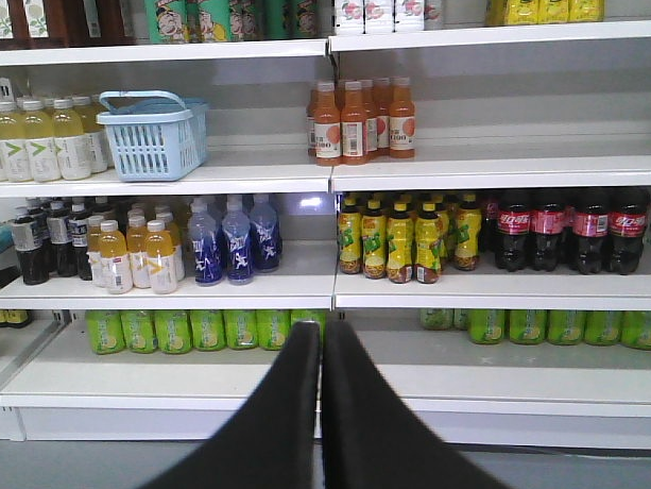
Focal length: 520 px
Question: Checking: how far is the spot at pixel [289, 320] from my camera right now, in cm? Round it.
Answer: 129 cm.

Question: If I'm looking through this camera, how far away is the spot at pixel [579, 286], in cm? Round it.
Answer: 128 cm.

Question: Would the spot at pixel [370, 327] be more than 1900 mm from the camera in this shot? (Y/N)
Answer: N.

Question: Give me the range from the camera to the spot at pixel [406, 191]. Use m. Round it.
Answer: 1.19 m.

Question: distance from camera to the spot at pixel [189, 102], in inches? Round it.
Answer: 54 in.

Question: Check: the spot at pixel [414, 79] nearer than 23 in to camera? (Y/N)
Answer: N.

